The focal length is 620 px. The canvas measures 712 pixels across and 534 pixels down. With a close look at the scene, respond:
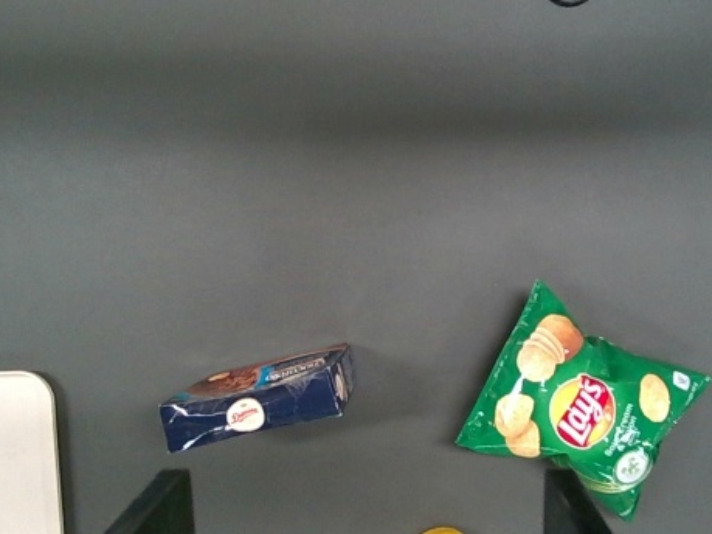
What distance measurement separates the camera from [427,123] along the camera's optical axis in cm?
61.5

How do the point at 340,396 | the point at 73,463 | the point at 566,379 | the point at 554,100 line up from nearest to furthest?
the point at 340,396 → the point at 566,379 → the point at 554,100 → the point at 73,463

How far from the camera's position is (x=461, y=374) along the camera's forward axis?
623 millimetres

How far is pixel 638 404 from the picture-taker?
21.92 inches

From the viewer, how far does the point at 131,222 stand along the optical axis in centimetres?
63.9

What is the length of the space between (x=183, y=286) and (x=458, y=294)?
10.93 inches

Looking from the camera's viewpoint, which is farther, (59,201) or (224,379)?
(59,201)

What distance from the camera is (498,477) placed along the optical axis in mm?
627

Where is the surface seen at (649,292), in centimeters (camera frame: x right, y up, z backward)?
(29.9, -2.6, -60.8)

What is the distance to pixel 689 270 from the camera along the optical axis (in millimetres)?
604

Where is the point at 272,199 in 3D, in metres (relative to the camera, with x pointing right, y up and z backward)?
(-0.084, 0.068, -0.628)

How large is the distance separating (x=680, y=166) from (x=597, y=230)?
0.104 metres

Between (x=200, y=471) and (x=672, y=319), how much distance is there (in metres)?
0.511

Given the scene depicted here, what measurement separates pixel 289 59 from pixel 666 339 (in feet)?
1.565

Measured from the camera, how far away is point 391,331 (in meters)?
0.626

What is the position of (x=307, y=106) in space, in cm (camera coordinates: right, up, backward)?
(-4.8, 16.1, -62.3)

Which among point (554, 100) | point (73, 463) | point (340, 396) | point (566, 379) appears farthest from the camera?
point (73, 463)

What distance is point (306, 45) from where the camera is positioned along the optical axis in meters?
0.623

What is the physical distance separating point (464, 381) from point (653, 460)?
0.193m

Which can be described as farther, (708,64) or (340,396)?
(708,64)

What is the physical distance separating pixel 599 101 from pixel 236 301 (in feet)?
1.369

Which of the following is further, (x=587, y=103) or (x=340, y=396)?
(x=587, y=103)

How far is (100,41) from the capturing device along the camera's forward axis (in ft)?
2.088
